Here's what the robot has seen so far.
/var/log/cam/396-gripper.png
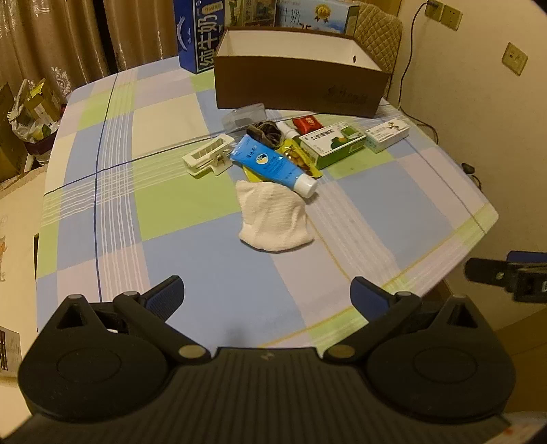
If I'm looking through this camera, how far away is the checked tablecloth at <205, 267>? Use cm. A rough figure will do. 29 centimeters
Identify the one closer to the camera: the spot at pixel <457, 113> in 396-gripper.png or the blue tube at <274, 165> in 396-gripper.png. the blue tube at <274, 165> in 396-gripper.png
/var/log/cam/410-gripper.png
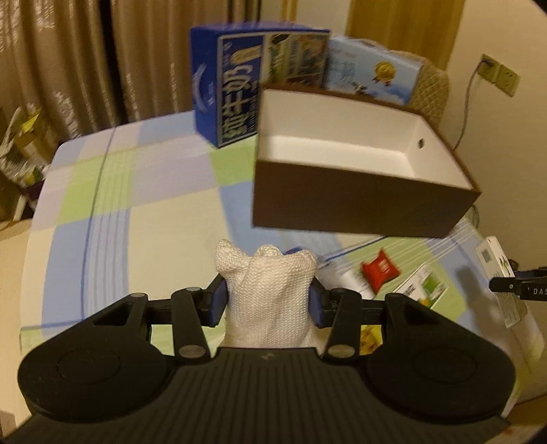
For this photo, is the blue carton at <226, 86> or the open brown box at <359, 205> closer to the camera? the open brown box
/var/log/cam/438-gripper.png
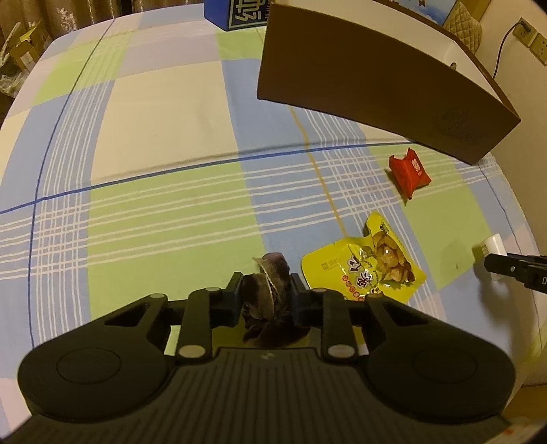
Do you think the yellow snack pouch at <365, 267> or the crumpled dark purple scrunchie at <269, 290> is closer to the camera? the crumpled dark purple scrunchie
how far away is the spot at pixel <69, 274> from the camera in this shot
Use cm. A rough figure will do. 16 centimeters
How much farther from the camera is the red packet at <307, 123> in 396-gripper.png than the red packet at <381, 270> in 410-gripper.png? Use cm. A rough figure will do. 13 centimeters
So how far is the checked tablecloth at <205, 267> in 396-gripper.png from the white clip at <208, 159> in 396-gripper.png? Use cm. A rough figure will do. 16 centimeters
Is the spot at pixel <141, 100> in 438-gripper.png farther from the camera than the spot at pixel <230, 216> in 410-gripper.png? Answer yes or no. no
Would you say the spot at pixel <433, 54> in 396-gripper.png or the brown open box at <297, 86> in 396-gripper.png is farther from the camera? the spot at pixel <433, 54> in 396-gripper.png
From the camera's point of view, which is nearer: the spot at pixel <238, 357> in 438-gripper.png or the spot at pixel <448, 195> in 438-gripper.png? the spot at pixel <238, 357> in 438-gripper.png
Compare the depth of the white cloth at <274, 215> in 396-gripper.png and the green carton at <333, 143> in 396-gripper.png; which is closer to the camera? the white cloth
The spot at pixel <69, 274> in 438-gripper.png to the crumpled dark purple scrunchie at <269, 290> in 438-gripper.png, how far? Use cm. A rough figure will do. 17 centimeters
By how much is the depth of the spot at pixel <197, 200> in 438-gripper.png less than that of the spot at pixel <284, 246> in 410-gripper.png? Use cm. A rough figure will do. 14 centimeters
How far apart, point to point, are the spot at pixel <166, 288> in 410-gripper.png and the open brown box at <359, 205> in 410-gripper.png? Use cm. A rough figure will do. 27 centimeters
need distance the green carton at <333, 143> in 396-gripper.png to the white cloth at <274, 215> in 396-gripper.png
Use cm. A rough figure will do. 18 centimeters
